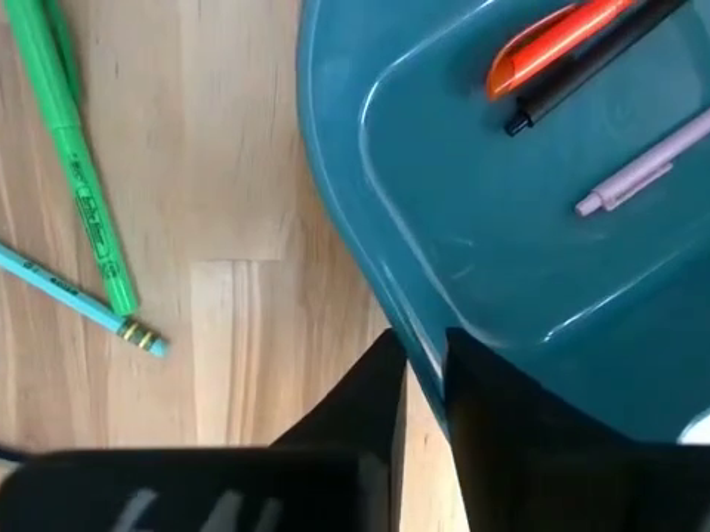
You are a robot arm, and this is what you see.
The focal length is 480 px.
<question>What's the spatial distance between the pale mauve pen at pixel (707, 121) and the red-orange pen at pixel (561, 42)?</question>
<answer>Estimated: 8.4 cm.</answer>
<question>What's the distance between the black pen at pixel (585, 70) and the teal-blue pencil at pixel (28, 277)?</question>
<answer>Roughly 23.9 cm.</answer>
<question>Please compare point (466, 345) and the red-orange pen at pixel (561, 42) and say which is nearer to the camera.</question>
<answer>Point (466, 345) is closer to the camera.</answer>
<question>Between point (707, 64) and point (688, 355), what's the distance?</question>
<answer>They're about 12.5 cm apart.</answer>
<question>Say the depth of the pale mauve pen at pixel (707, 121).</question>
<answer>Approximately 20.0 cm.</answer>
